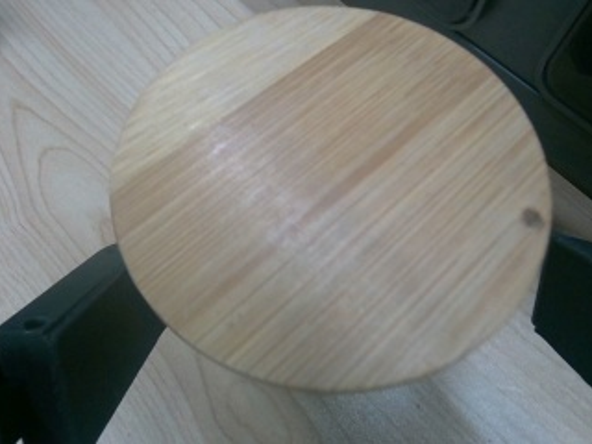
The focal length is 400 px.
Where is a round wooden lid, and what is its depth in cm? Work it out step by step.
Location: (330, 195)
Edge pixels: (111, 198), (550, 198)
Size in the image = 550 - 111 = 439 px
Actual size ≈ 6.6 cm
Distance from the camera = focal length * actual size / size in the image = 400 * 6.6 / 439 = 6.0 cm
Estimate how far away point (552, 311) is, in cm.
8.1
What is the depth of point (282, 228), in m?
0.058
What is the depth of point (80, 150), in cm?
16.1
